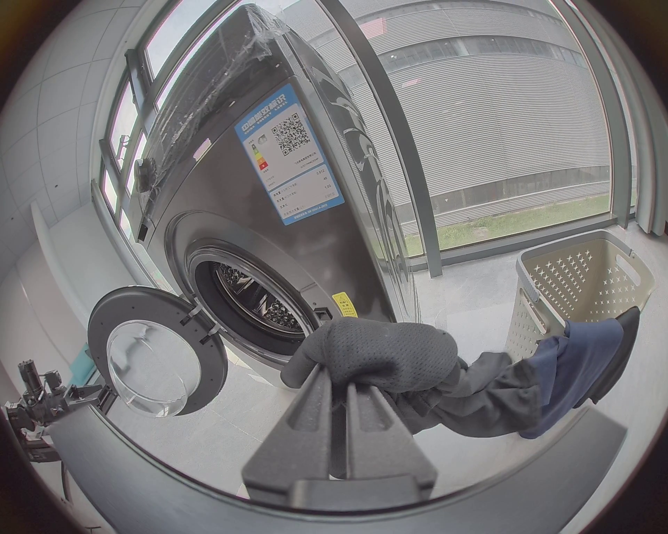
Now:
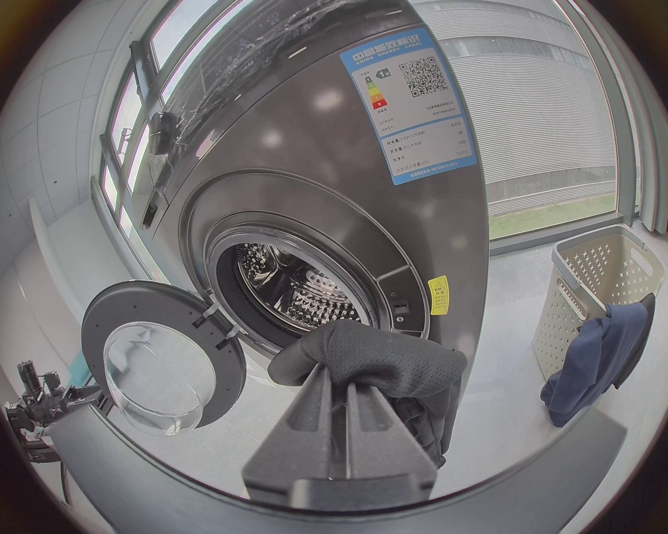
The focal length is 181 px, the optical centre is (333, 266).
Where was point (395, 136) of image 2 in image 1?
[277, 189]
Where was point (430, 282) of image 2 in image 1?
[334, 296]
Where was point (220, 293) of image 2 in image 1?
[201, 297]
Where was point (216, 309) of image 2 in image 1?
[200, 310]
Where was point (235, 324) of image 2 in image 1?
[216, 323]
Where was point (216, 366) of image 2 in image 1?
[201, 359]
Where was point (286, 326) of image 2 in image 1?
[260, 326]
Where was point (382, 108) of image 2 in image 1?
[265, 168]
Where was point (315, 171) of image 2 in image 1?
[238, 215]
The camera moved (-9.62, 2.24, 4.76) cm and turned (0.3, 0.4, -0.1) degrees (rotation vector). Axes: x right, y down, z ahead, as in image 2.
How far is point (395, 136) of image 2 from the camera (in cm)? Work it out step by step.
Same point in image 1: (277, 189)
Lens distortion: too large to triangulate
Depth ~ 10.8 cm
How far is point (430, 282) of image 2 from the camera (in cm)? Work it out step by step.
Same point in image 1: (334, 296)
Lens distortion: too large to triangulate
Depth ~ 16.7 cm
